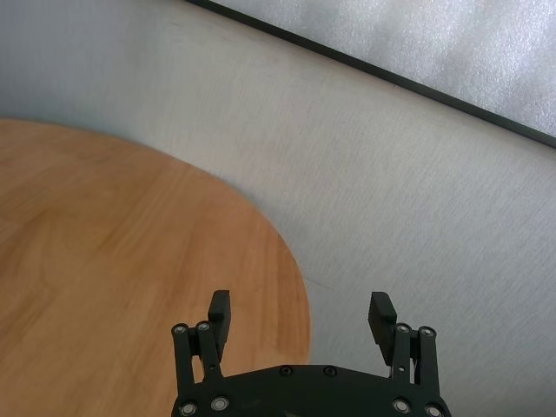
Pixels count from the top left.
Q1. Which of point (373, 52) and point (460, 364) is the camera farther from?
A1. Point (460, 364).

Q2. Quick check: how far is point (373, 52) from point (221, 394)?
A2. Approx. 44.5 centimetres.

Q3. What is the depth value of point (221, 394)?
A3. Approx. 10.2 centimetres.

Q4. what depth is point (554, 274) at
A4. Approx. 50.8 centimetres.

Q5. How far does point (422, 103) lie from the point of view of this shot?
A5. Approx. 46.5 centimetres.

Q6. How far into the scene is point (523, 278), counting from the camera?
A6. Approx. 52.3 centimetres.

